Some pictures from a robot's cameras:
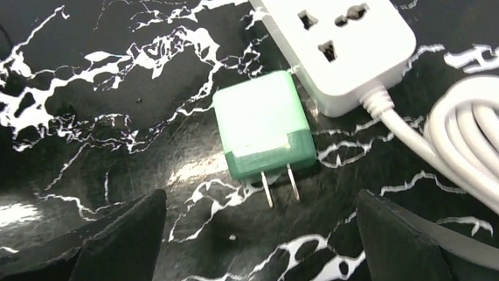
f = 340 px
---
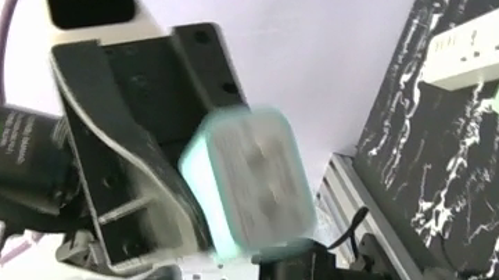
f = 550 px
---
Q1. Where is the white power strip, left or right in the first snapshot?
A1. Right

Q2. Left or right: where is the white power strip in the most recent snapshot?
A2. Right

